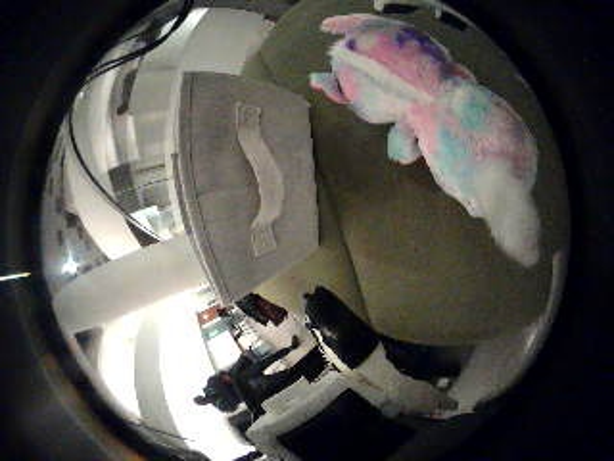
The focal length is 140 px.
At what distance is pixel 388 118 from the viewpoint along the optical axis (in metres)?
0.07

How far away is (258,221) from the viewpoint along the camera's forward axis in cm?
12.9

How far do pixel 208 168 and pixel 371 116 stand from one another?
0.13 meters

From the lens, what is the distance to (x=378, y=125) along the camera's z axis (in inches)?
4.84

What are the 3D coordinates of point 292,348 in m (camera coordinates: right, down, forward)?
(-0.171, 1.678, 1.643)

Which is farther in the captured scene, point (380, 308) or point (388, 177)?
point (380, 308)

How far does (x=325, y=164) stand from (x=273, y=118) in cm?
8.8

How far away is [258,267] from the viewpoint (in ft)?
0.49

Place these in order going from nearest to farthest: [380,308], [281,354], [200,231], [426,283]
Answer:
[200,231] → [426,283] → [380,308] → [281,354]

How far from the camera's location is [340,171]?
0.17 metres

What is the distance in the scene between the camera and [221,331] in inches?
176.11

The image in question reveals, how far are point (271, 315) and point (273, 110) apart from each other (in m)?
1.39

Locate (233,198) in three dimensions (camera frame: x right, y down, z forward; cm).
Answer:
(-6.5, -2.6, 12.2)

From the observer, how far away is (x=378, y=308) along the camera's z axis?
18.9cm

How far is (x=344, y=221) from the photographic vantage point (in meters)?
0.19

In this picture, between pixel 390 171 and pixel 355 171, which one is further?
pixel 355 171

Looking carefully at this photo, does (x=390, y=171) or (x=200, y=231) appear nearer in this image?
(x=200, y=231)

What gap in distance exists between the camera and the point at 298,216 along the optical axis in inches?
7.29

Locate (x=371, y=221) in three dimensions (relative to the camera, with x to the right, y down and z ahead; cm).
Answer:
(8.0, -0.7, 16.6)

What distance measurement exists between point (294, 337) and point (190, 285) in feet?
4.88

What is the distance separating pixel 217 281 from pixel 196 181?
89 millimetres

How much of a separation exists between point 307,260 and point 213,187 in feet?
0.68

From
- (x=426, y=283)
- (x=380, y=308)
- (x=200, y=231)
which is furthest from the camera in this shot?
(x=380, y=308)
